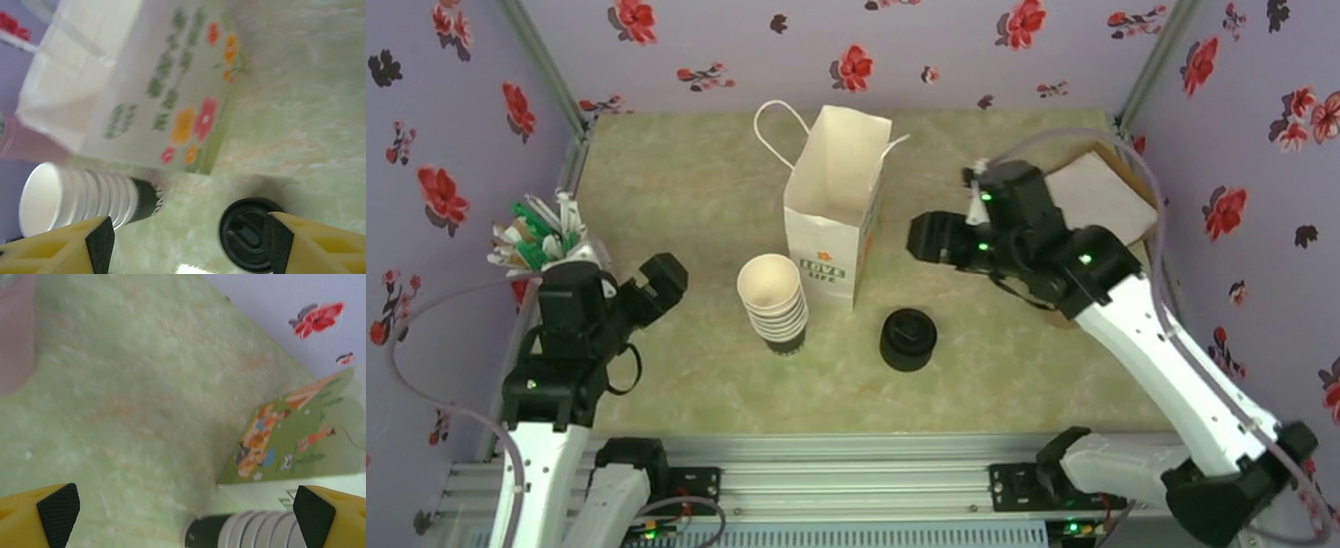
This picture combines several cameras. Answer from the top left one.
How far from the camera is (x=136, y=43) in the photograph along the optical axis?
0.172 metres

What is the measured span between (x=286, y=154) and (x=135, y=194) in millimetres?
239

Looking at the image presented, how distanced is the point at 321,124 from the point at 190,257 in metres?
0.294

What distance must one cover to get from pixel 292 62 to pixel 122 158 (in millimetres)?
314

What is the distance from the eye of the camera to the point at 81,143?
6.29 inches

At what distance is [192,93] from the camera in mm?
261

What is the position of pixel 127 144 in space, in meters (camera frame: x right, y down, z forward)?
(-0.050, 0.006, 0.198)

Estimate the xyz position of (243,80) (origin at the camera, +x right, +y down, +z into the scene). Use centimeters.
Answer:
(10.4, -10.1, 39.6)

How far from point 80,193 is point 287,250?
0.251 metres

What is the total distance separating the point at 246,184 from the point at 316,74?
0.658 feet

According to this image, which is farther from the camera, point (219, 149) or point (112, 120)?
point (219, 149)

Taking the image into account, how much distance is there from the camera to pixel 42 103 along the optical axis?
0.233 meters

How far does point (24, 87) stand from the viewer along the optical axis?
22.0 centimetres

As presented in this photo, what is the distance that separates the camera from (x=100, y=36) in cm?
22.5

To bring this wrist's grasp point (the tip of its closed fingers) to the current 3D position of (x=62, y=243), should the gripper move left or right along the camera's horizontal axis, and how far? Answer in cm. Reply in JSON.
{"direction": "left", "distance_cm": 4.0}

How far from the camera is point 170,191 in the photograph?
41.9cm

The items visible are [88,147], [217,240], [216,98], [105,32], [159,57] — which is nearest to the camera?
[88,147]

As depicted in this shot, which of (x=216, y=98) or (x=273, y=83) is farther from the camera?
(x=273, y=83)

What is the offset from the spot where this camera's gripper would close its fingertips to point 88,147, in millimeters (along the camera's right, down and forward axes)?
(-73, -28, 72)

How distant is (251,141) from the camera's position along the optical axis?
0.364 m

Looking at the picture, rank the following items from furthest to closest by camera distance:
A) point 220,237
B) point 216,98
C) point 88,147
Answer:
point 216,98 → point 220,237 → point 88,147

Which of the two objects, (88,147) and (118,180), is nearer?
(88,147)

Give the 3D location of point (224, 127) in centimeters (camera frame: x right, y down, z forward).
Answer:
(6.8, -1.8, 38.2)

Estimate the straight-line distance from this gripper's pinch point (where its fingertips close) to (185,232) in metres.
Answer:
0.321

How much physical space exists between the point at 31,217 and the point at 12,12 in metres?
0.687

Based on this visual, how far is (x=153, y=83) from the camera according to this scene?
200mm

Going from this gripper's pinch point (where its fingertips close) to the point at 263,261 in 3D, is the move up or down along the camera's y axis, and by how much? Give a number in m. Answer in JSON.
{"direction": "down", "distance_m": 0.108}
